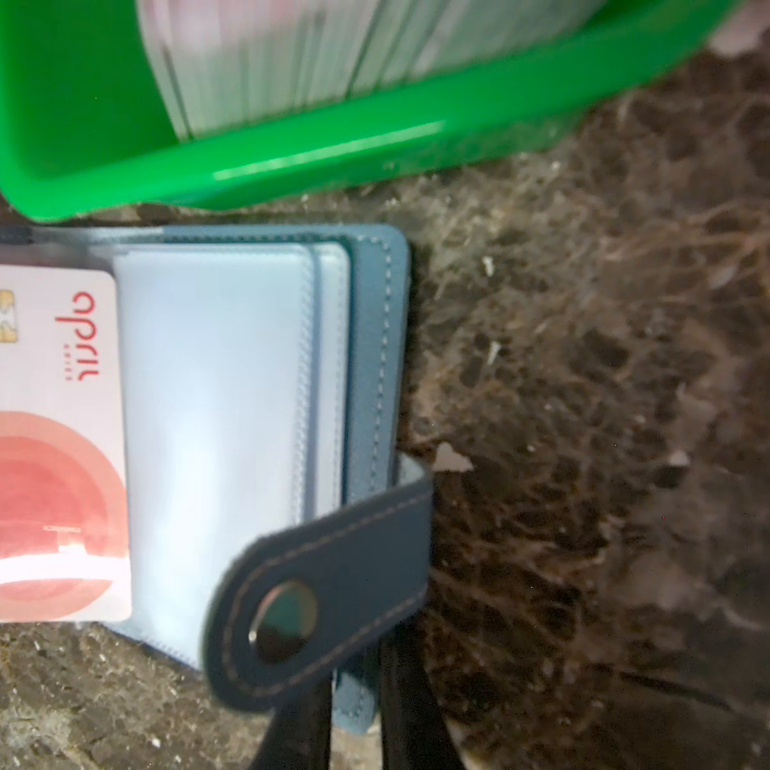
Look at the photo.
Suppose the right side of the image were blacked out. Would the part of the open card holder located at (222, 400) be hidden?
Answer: no
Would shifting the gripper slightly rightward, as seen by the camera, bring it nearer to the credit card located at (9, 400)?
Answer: no
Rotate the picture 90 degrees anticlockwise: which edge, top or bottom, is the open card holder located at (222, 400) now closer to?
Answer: bottom
